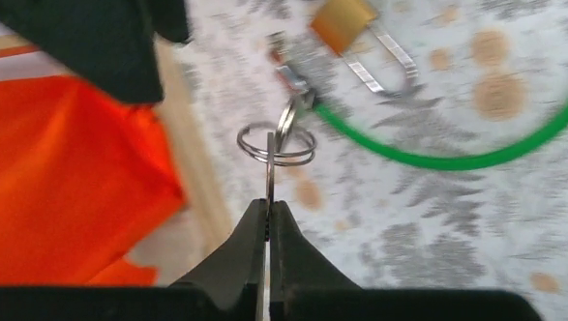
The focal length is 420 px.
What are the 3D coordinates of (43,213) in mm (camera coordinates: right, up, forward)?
(-271, -59, 461)

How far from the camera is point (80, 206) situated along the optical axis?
1.617ft

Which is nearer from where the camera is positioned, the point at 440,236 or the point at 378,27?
the point at 378,27

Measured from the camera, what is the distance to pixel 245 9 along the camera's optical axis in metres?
0.459

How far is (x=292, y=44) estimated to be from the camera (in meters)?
0.439

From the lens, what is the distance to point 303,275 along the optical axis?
0.266 ft

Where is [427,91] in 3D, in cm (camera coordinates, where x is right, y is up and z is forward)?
(12.9, 6.2, 37.5)

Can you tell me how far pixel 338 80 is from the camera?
1.392ft

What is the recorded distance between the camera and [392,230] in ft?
1.482

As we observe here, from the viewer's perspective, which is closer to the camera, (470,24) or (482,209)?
(470,24)

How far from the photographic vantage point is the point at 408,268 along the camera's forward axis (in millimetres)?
457

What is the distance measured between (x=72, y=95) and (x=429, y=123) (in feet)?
1.579

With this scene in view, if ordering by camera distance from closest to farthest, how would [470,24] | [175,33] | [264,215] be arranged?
[264,215]
[175,33]
[470,24]

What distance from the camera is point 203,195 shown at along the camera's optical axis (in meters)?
0.571

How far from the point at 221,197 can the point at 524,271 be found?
378mm

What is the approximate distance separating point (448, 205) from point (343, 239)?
138 millimetres

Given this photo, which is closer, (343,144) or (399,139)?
(399,139)

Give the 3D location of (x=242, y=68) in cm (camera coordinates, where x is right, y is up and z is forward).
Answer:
(-5.0, 11.0, 49.2)

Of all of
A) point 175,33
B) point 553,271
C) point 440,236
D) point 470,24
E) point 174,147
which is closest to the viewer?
point 175,33

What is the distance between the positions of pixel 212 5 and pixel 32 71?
0.337 metres

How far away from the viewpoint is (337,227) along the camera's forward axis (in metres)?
0.495

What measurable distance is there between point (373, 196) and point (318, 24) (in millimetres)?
188

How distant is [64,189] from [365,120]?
1.180 feet
